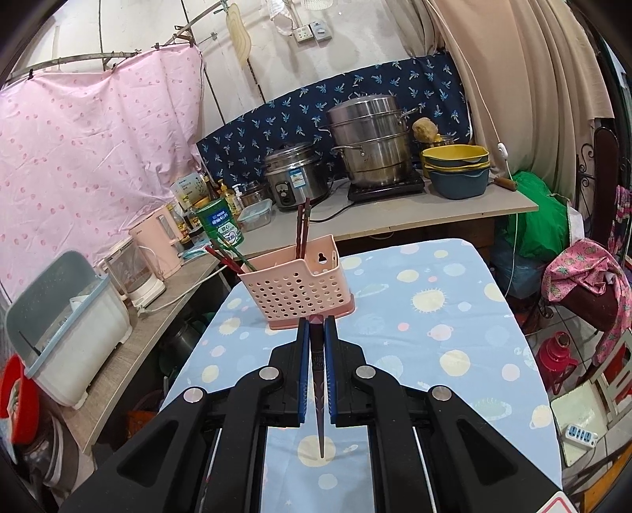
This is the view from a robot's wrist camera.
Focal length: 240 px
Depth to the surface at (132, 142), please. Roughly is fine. 0.80 metres
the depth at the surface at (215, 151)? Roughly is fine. 1.22 metres
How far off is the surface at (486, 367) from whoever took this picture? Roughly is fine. 0.27 metres
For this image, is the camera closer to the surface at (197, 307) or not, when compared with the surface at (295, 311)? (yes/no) no
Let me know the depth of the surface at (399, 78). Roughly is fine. 0.83 metres
